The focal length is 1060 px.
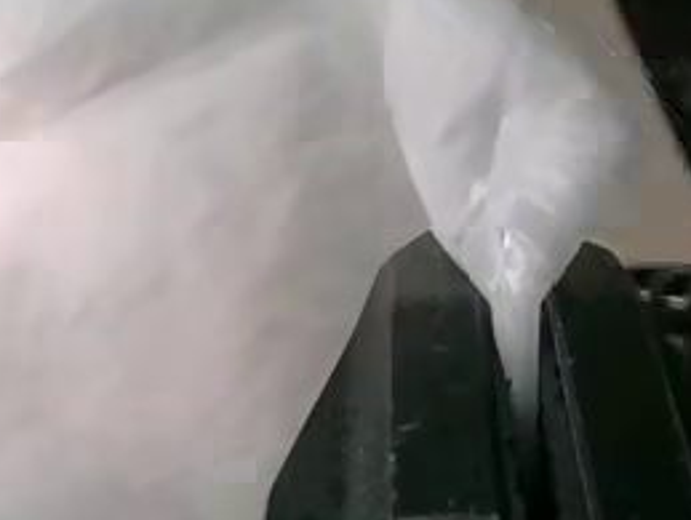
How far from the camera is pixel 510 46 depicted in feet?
0.32

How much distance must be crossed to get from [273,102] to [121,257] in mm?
22

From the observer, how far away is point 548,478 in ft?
0.23

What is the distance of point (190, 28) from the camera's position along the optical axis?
108mm

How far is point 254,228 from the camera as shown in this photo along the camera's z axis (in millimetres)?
102

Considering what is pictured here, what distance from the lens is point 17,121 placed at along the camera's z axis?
10.8cm

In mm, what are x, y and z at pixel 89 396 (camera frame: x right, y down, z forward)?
(-23, 12, 97)

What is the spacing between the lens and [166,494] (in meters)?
0.09

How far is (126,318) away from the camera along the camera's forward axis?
0.10 m

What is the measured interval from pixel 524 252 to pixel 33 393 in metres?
0.05

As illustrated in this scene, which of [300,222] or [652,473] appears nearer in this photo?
[652,473]

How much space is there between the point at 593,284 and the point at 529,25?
0.04m

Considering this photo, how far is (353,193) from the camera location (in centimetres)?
10.6

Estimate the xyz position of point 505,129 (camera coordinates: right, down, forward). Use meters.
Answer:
(0.013, -0.011, 0.086)

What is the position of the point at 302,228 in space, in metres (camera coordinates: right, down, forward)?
(-0.004, -0.003, 0.103)

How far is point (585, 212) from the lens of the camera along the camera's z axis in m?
0.08
